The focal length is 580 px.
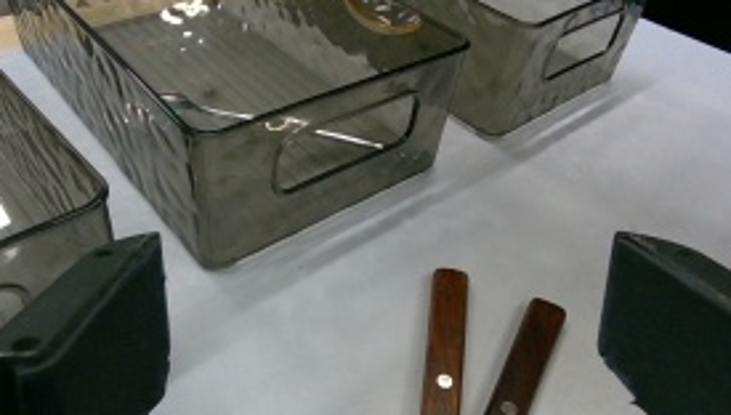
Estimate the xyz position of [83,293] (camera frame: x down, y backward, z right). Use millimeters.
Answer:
(11, -73, -37)

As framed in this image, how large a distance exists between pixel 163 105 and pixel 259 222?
66mm

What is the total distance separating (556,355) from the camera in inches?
9.76

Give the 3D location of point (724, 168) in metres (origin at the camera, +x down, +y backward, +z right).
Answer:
(-0.024, -0.373, 0.226)

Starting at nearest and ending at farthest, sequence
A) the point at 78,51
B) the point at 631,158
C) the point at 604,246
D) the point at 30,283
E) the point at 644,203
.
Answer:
the point at 30,283 → the point at 78,51 → the point at 604,246 → the point at 644,203 → the point at 631,158

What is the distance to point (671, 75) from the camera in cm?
46.3

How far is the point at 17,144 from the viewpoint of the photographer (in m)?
0.251

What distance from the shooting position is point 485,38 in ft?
1.094

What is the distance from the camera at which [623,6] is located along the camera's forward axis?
1.247ft

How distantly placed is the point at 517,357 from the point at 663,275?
0.522ft

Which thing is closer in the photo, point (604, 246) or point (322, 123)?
point (322, 123)

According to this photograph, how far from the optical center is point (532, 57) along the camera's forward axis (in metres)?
0.332

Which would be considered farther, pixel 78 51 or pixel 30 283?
pixel 78 51

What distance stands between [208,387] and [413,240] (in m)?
0.122

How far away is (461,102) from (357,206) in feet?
0.367

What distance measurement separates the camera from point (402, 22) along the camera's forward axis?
315 mm

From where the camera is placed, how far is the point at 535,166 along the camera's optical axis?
0.349 meters

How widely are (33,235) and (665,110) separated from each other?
410 millimetres

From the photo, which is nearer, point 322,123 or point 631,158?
point 322,123

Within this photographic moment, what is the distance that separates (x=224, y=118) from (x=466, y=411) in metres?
0.217

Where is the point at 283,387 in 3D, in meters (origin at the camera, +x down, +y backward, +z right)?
(0.069, -0.220, -0.032)

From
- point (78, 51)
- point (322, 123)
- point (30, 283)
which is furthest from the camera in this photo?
point (78, 51)

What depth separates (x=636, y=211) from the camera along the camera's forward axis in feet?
1.080
